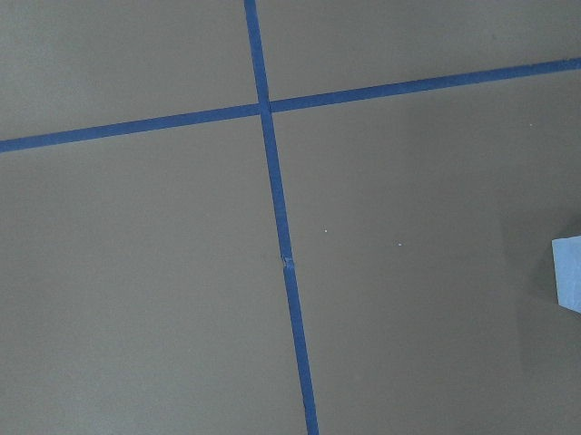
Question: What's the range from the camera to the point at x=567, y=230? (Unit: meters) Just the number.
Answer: 0.37

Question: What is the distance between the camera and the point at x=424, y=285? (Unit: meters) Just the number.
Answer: 0.37

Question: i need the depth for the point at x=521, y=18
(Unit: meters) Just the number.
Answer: 0.37

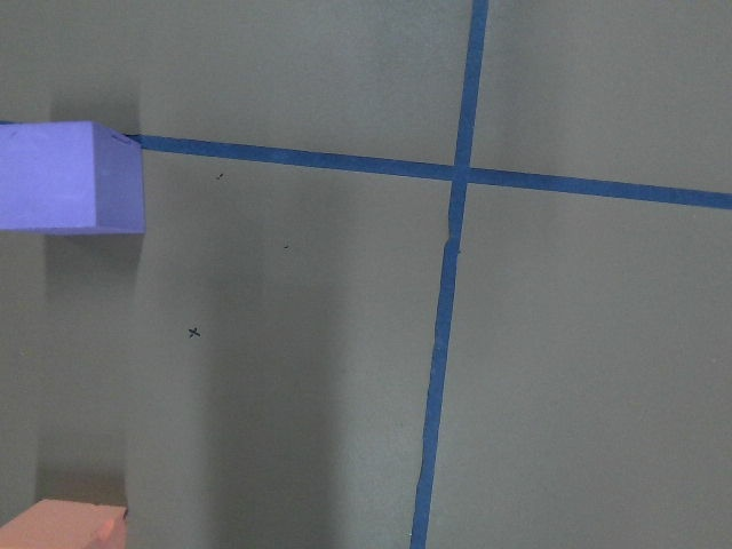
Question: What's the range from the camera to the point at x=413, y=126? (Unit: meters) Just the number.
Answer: 0.35

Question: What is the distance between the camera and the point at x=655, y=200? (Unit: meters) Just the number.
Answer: 0.34

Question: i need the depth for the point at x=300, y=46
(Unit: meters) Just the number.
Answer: 0.35

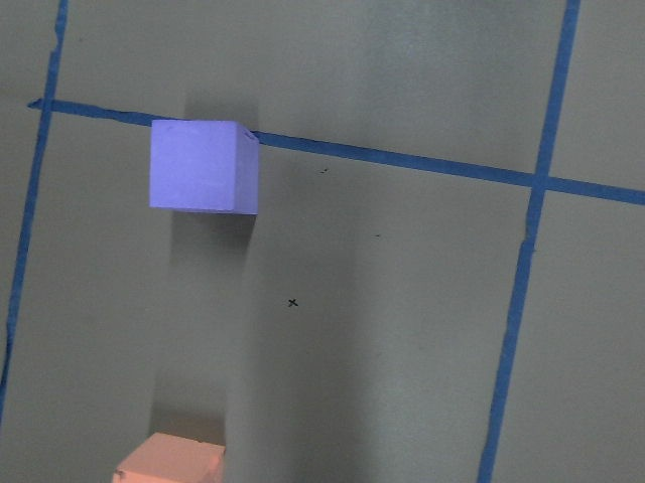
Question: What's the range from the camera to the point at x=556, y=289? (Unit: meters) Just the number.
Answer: 0.34

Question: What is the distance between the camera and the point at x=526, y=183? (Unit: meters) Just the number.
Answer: 0.34

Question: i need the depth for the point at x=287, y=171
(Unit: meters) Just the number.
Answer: 0.37

